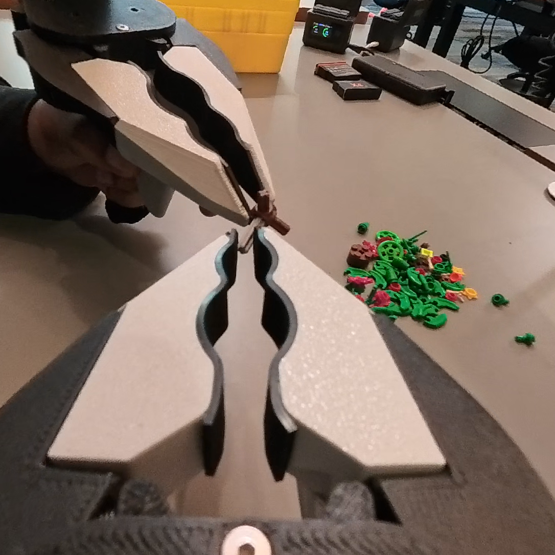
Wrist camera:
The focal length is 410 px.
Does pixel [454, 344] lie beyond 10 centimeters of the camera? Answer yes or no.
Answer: Yes
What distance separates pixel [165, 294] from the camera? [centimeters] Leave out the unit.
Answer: 9.8
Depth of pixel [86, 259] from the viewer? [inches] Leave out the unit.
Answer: 10.1
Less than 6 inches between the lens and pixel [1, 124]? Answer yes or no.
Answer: No
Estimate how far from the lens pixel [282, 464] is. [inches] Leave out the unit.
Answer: 3.1
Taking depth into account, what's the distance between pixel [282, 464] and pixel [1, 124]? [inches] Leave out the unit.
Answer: 10.7
